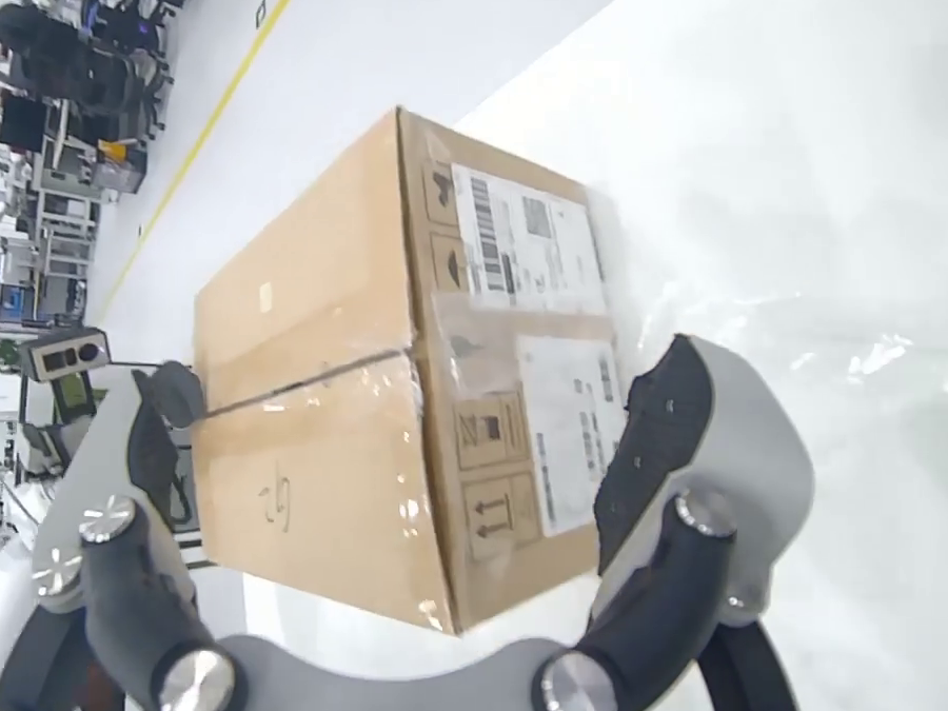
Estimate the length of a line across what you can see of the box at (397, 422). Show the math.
True span ≈ 24.1 cm
Edge pixels: (362, 607), (453, 133)
Span in the image = √((453 - 362)² + (607 - 133)²) = 483 px
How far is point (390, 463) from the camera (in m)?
0.228
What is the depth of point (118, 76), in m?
3.484
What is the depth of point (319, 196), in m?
0.283
